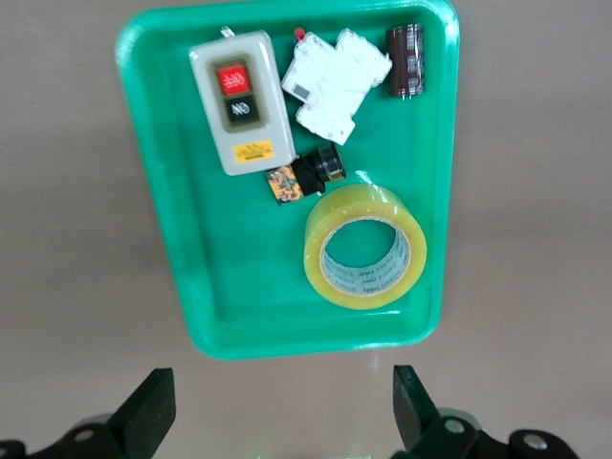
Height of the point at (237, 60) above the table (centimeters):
5.0
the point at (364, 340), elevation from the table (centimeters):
2.6
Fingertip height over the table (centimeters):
21.7
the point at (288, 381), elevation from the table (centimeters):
0.0
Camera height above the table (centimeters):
34.1
